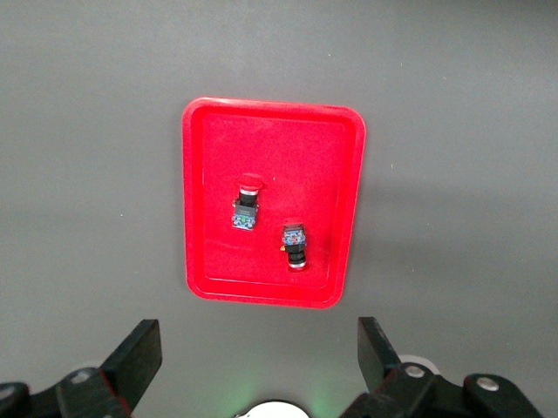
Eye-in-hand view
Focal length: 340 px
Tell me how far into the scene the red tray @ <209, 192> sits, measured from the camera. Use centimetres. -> Around 54.3 cm
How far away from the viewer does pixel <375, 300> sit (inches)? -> Around 23.4 in
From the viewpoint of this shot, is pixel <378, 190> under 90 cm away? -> Yes
